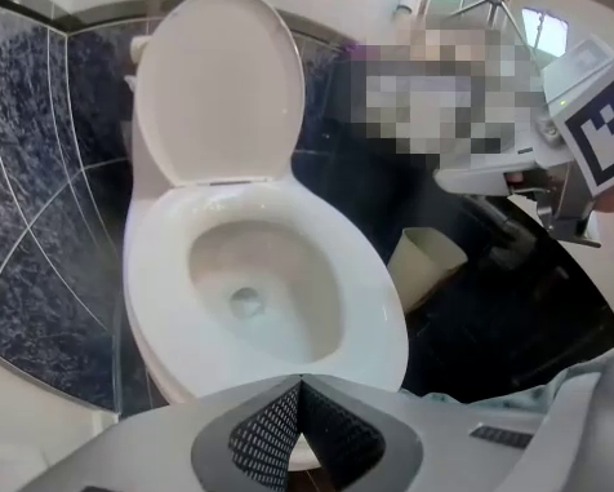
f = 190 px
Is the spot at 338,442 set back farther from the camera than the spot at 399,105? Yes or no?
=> no
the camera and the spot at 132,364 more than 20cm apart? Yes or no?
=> yes
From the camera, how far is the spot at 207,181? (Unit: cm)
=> 38.4
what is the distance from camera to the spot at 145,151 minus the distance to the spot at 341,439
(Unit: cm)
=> 24.1
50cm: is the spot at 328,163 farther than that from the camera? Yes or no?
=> yes
